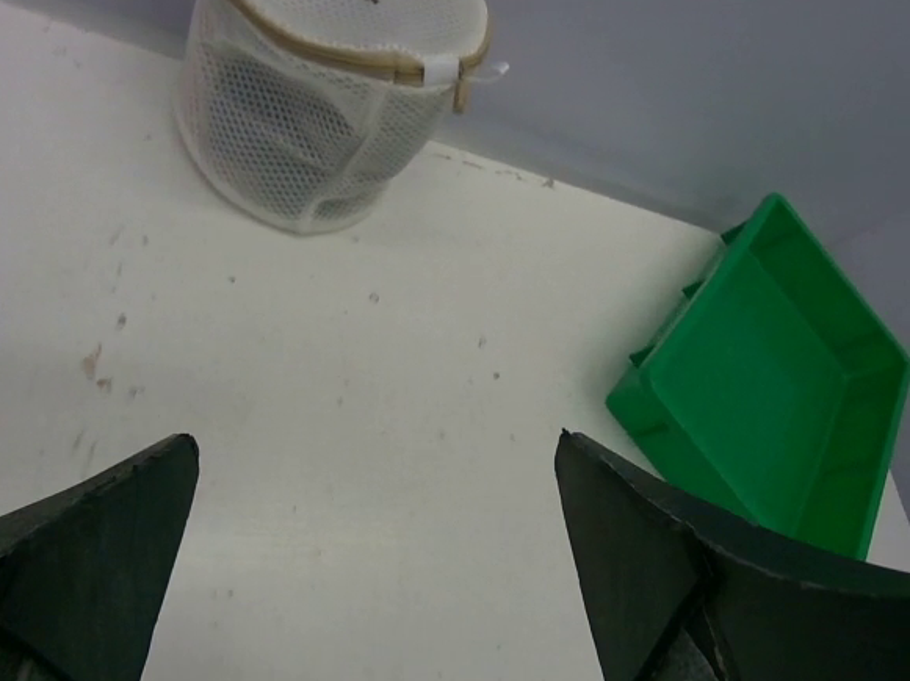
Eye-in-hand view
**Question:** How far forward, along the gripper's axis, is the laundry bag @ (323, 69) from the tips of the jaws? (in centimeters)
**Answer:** Around 22.1 centimeters to go.

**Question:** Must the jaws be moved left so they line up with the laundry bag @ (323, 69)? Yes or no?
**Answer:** Yes

